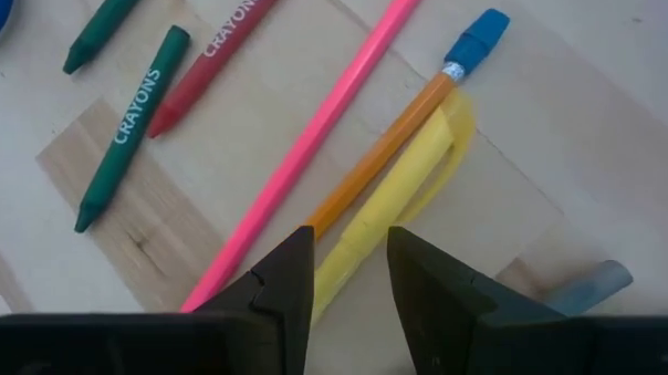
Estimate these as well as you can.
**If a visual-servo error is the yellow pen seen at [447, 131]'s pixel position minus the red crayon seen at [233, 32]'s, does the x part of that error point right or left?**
Right

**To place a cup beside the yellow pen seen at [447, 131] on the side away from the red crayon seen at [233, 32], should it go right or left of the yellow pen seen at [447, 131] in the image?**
Right

